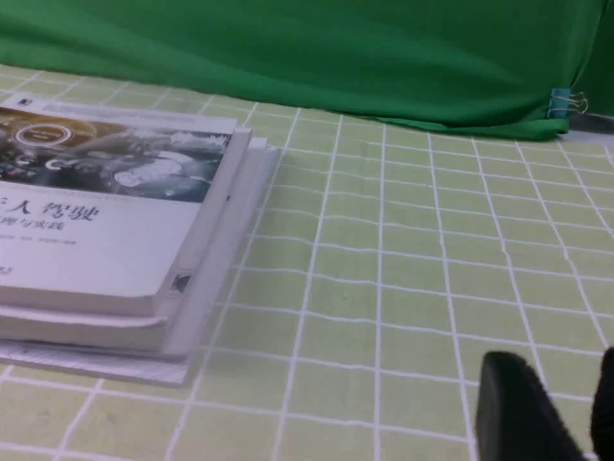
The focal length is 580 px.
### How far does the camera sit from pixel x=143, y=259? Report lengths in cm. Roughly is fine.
around 36 centimetres

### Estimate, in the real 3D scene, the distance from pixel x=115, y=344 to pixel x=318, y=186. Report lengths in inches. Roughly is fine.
around 9 inches

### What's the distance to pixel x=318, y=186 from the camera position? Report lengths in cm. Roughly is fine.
around 49 centimetres

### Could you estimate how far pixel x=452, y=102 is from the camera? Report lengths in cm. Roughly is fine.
around 63 centimetres

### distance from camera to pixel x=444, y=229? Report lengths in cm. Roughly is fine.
around 45 centimetres

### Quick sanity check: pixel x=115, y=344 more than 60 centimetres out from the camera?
no

